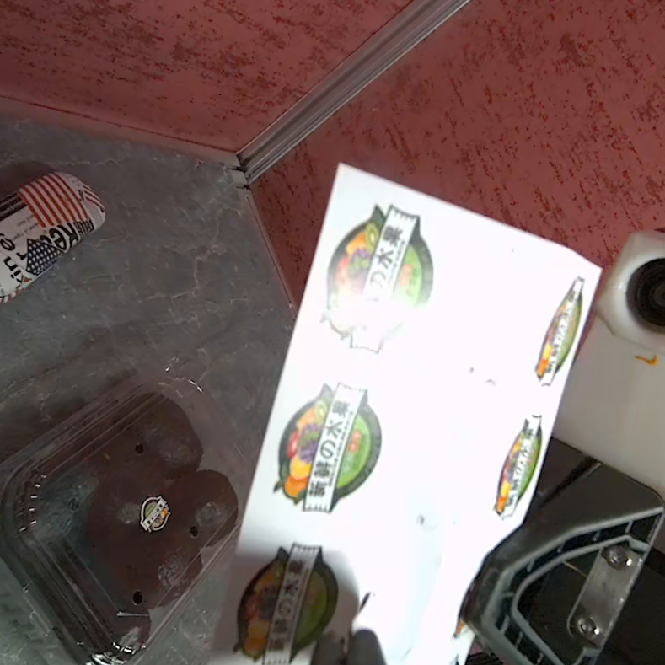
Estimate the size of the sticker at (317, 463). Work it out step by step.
Real size ~ 2.0 cm
Edge pixels: (290, 498), (366, 401)
Size in the image = sqrt((366 - 290)**2 + (498 - 401)**2) = 123 px
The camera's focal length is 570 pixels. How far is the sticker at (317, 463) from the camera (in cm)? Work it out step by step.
Distance from the camera = focal length * real size / size in the image = 570 * 2.0 / 123 = 9.3 cm
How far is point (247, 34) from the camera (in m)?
0.64
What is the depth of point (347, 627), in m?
0.11
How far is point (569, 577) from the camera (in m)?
0.17
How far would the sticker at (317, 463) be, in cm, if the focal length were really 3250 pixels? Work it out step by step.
Distance from the camera = focal length * real size / size in the image = 3250 * 2.0 / 123 = 52.8 cm
